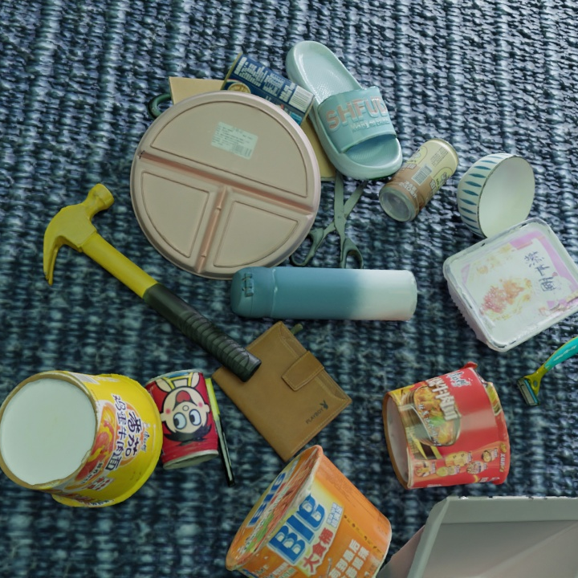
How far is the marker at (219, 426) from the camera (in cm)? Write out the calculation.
Opposite edges: (208, 377), (232, 486)
True size across the view ~ 12.4 cm
Apparent size = sqrt((232 - 208)**2 + (486 - 377)**2) = 112 px
Focal length ~ 740 px
Depth = focal length * true size / apparent size = 740 * 12.4 / 112 = 81.9 cm
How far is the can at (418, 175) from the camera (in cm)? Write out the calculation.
Opposite edges: (451, 144), (387, 214)
True size across the view ~ 12.7 cm
Apparent size = sqrt((451 - 387)**2 + (214 - 144)**2) = 95 px
Depth = focal length * true size / apparent size = 740 * 12.7 / 95 = 98.9 cm
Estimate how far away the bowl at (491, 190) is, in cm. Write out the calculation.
Opposite edges: (491, 154), (491, 237)
True size across the view ~ 11.1 cm
Apparent size = 237 - 154 = 83 px
Depth = focal length * true size / apparent size = 740 * 11.1 / 83 = 99.0 cm
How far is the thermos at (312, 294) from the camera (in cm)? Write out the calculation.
Opposite edges: (230, 292), (417, 292)
True size across the view ~ 22.5 cm
Apparent size = 417 - 230 = 187 px
Depth = focal length * true size / apparent size = 740 * 22.5 / 187 = 89.0 cm
